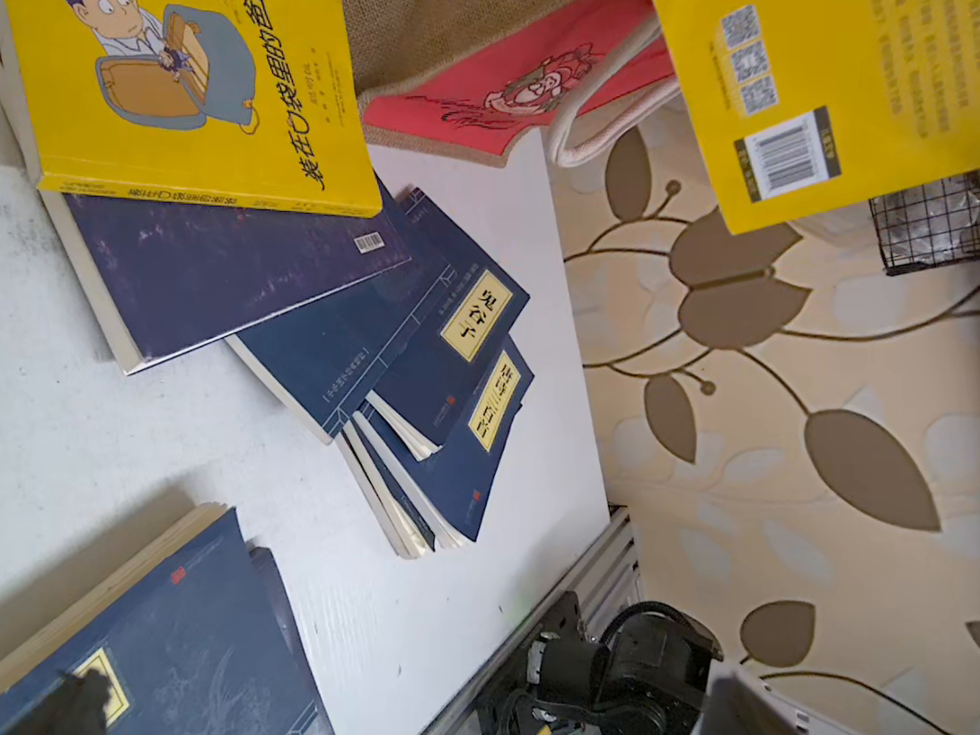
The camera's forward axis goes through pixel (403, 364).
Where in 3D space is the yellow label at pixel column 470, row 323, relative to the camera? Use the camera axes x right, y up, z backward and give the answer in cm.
(5.0, 3.2, -46.1)
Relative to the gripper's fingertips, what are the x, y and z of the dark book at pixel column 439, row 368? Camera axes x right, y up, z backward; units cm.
(2.5, 5.0, -32.7)
